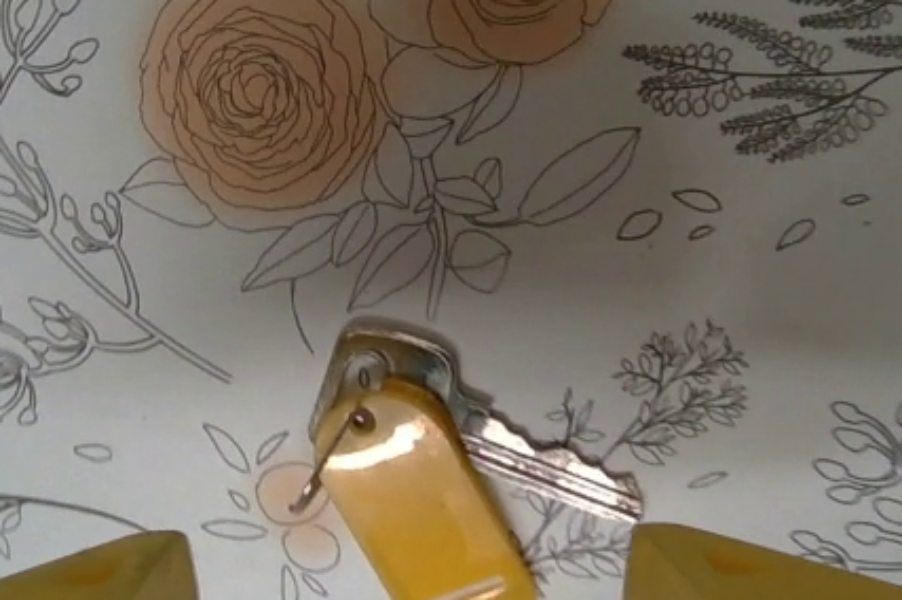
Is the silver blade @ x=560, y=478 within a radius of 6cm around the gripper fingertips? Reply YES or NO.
YES
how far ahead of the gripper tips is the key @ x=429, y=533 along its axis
2.9cm
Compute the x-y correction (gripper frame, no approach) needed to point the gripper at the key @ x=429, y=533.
right 0.4cm, down 2.3cm
